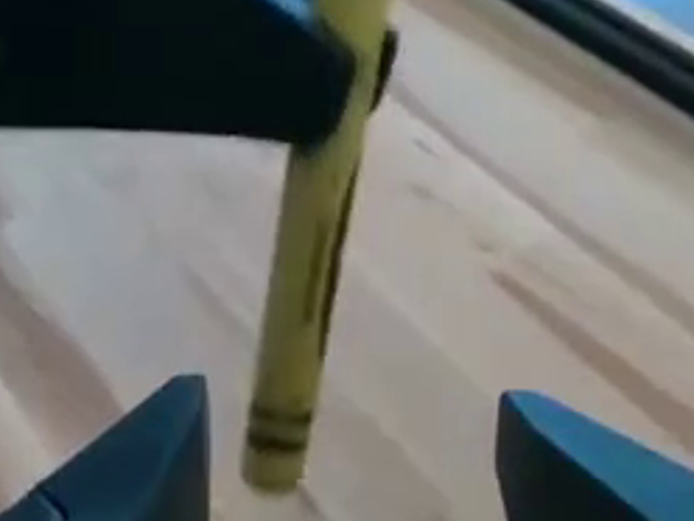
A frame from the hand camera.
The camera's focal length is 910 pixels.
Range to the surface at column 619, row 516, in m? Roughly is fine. The depth is 0.08 meters.
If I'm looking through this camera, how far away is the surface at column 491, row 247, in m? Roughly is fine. Approximately 0.46 meters.
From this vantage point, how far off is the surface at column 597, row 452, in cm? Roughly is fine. I'd say 9 centimeters.
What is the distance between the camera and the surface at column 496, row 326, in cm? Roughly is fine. About 44 centimeters.
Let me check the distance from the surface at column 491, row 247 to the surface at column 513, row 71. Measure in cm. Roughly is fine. My estimate is 12 centimeters.
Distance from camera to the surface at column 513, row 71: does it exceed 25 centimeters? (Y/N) Y
